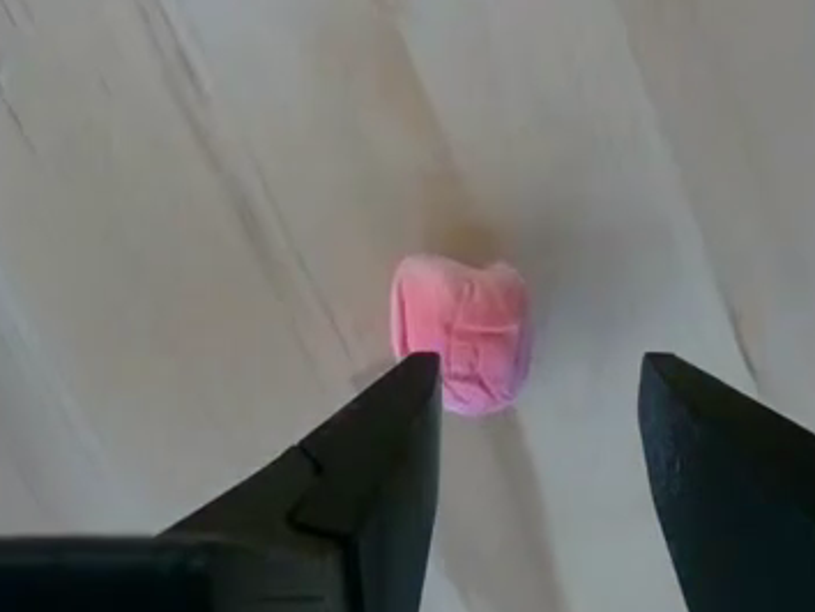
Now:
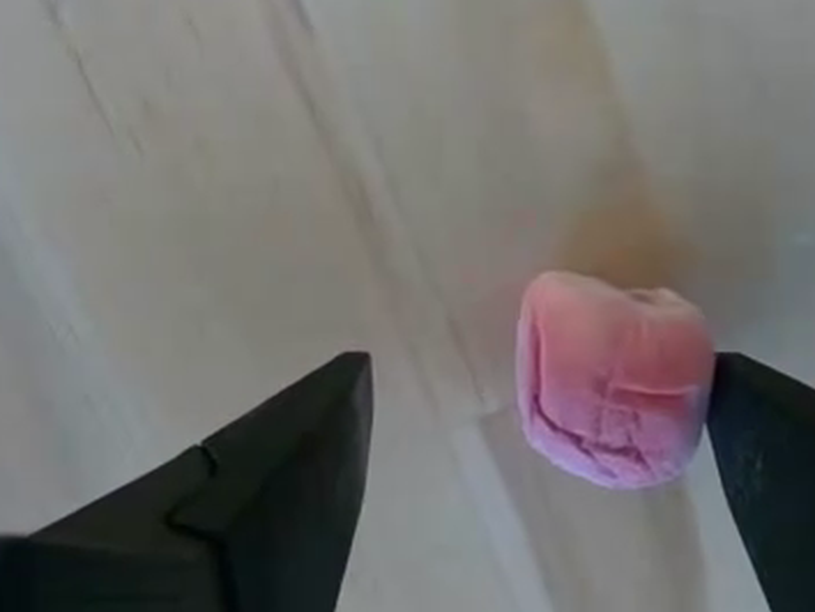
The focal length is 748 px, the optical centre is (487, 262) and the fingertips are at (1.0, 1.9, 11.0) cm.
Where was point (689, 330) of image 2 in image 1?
[510, 284]
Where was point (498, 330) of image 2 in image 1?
[364, 303]
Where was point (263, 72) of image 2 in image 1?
[162, 115]
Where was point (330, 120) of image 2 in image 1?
[217, 150]
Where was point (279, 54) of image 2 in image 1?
[174, 100]
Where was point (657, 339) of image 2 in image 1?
[487, 292]
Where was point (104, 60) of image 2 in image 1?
[35, 113]
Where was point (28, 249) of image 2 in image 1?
out of view
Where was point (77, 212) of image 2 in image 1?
[17, 234]
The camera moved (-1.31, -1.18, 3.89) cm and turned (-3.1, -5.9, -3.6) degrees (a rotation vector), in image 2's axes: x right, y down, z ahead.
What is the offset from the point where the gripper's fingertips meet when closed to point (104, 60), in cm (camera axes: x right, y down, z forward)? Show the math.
Match in image 1: (35, 113)
Lens distortion: small, but the shift is too small to rely on once the turn is undone
Estimated depth ≈ 11.3 cm
Right of the camera = (x - centre x) × depth / focal length = (104 - 487) × 11.3 / 748 = -5.8 cm
Down from the camera = (y - centre y) × depth / focal length = (60 - 262) × 11.3 / 748 = -3.1 cm
Offset = (right, down, depth) - fingertips = (-5.8, -3.1, 11.3) - (1.0, 1.9, 11.0) = (-6.8, -5.0, 0.3) cm
Would the fingertips close on that exact spot? no
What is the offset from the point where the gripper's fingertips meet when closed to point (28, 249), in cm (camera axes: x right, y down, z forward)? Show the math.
Match in image 1: out of view, so can't triangulate
Estimated depth ≈ 11.8 cm
Right of the camera = (x - centre x) × depth / focal length = (28 - 487) × 11.8 / 748 = -7.2 cm
Down from the camera = (y - centre y) × depth / focal length = (249 - 262) × 11.8 / 748 = -0.2 cm
Offset = (right, down, depth) - fingertips = (-7.2, -0.2, 11.8) - (1.0, 1.9, 11.0) = (-8.2, -2.1, 0.8) cm
Would the fingertips close on that exact spot? no
